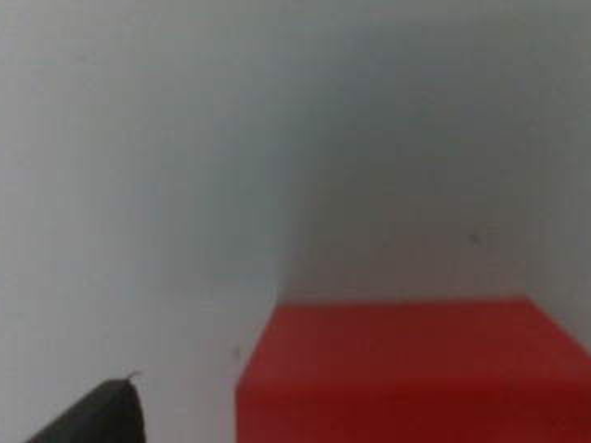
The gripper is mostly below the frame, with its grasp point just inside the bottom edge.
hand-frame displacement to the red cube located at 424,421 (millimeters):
right 6, up 10 and back 14
